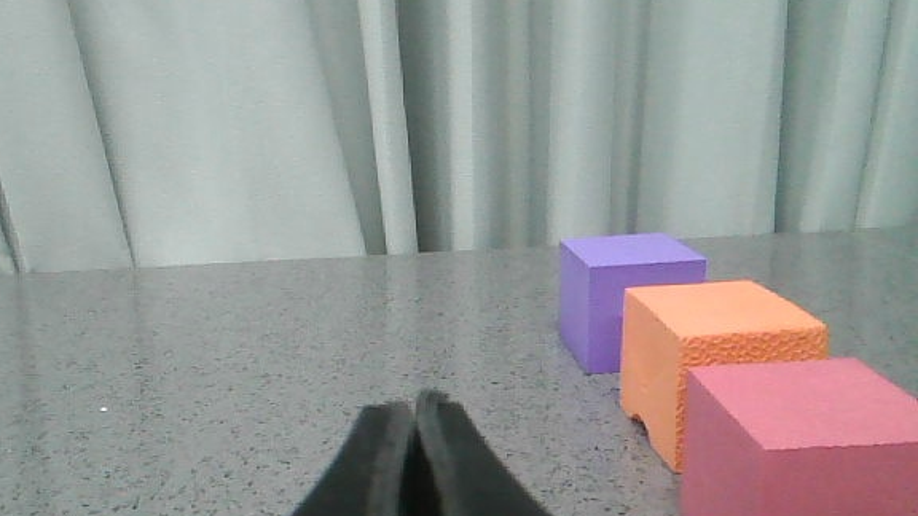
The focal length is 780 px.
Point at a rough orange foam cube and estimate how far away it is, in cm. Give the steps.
Pixel: (706, 324)
Endpoints: (621, 404), (769, 290)
Size in pixels = sqrt((769 - 621)**2 + (404 - 290)**2) = 187 px
True size ~ 8.2 cm
Depth = focal length * true size / size in pixels = 780 * 8.2 / 187 = 34.2 cm
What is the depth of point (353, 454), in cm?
10.0
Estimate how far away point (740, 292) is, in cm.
34.6
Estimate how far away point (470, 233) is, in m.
0.676
